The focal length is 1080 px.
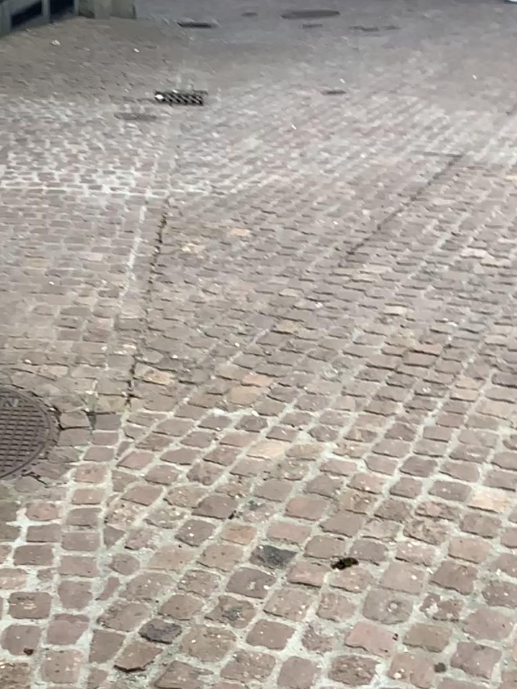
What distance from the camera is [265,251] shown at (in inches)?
184

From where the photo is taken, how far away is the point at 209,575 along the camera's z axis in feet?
8.23

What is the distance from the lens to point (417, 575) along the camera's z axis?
8.17 feet

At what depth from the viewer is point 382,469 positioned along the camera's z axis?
2.94 meters

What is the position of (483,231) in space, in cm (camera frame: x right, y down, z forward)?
(100, -50, 486)

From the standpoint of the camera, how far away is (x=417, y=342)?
3.73 meters

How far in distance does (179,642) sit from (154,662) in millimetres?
81

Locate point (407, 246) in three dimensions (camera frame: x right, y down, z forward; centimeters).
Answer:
(64, -42, 470)

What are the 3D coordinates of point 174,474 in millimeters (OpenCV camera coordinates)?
(-230, 354, 2940)

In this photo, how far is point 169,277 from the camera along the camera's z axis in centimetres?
439

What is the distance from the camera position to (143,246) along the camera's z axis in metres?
4.73

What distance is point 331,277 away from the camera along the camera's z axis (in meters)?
4.38

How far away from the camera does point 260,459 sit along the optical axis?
9.89 ft
